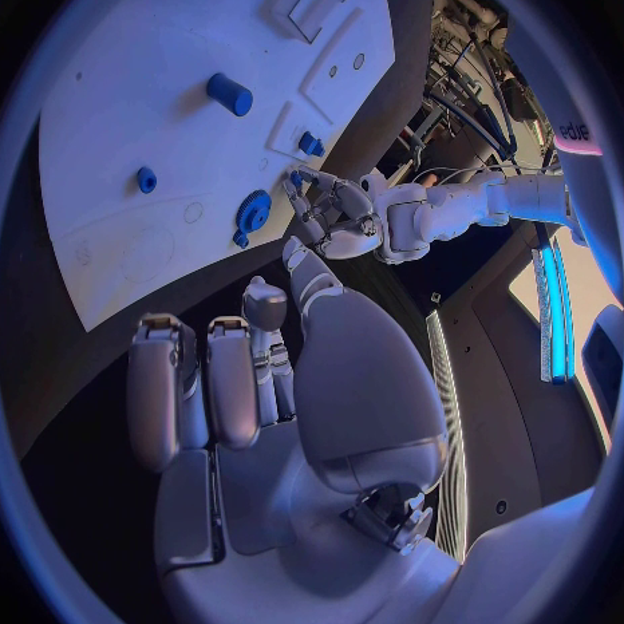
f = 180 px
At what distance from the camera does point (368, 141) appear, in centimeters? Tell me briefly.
Relative to the camera, point (368, 141) sits at a depth of 38.9 cm.
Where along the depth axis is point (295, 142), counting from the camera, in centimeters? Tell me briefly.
The range from the camera to point (295, 142) is 20.5 cm.
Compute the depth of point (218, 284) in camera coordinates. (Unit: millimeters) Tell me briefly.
Measured from the camera, point (218, 284) is 334 mm away.
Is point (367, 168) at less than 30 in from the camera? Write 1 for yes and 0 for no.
1
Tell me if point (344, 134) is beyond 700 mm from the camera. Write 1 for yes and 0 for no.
0
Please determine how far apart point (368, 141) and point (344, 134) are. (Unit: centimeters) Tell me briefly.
The distance of point (368, 141) from point (344, 134) is about 15.6 cm.
